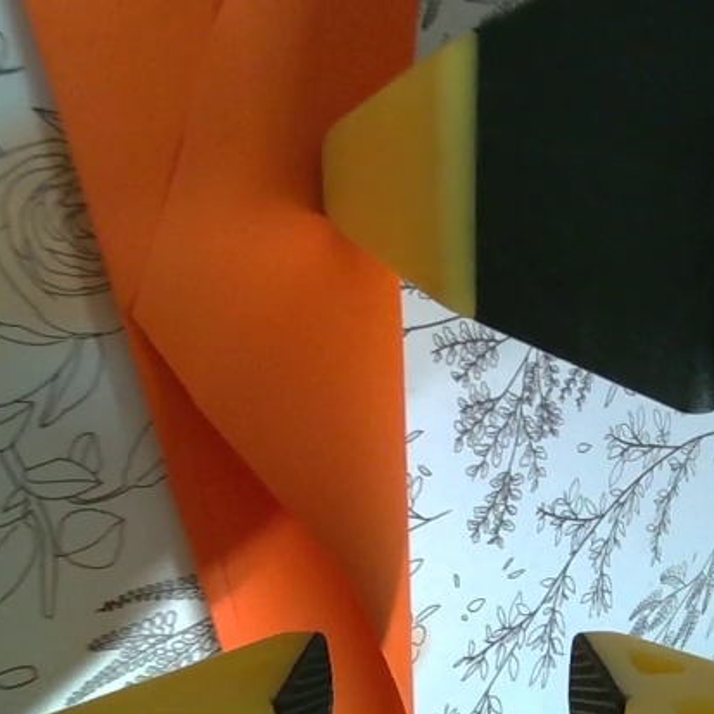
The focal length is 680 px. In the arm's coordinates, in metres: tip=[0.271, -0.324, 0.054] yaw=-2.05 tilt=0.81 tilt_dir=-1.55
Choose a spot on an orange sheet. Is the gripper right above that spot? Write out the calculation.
Orange sheet: pixel (199, 108)
Where the gripper would land: (311, 595)
Gap right in the image ≈ -0.017 m
Gap up in the image ≈ 0.080 m
Image right, in the arm's axes = (cos(yaw), sin(yaw)) = (cos(-2.05), sin(-2.05)) = (-0.461, -0.887)
Image up, in the arm's axes = (-sin(yaw), cos(yaw)) = (0.887, -0.461)
Move = gap right × image right + gap up × image up = -0.017 × (-0.461, -0.887) + 0.080 × (0.887, -0.461) = (0.079, -0.022) m
New position = tip + move = (0.271, -0.324) + (0.079, -0.022) = (0.350, -0.346) m
Length of the move = √(0.079² + (-0.022)²) = 0.082 m
Lined up (within 0.02 m)? 0.082 ≥ 0.02, so no
